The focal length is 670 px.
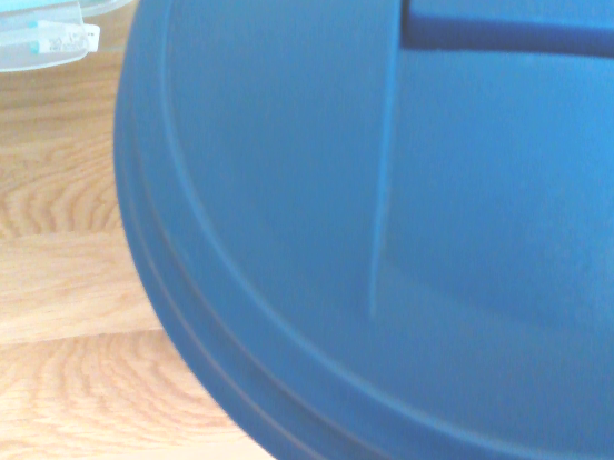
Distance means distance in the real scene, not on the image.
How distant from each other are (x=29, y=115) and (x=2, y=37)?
0.053 meters

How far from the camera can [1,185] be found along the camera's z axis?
325 mm

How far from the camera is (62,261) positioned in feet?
1.022

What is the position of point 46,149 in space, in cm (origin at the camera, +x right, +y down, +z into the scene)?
(-12.8, -4.0, 33.2)

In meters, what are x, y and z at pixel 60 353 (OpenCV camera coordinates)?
(-0.107, 0.054, 0.297)

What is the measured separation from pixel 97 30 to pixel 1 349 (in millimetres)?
152

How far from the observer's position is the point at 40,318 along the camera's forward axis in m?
0.302

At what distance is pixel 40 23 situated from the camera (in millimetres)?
296

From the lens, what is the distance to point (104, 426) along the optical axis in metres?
0.286

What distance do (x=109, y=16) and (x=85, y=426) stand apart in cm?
18.3

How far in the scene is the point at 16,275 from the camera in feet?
1.015

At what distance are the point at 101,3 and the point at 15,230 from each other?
0.368ft

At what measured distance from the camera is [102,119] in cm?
33.7

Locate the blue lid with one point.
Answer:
(409,221)

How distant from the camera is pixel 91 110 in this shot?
33.9cm
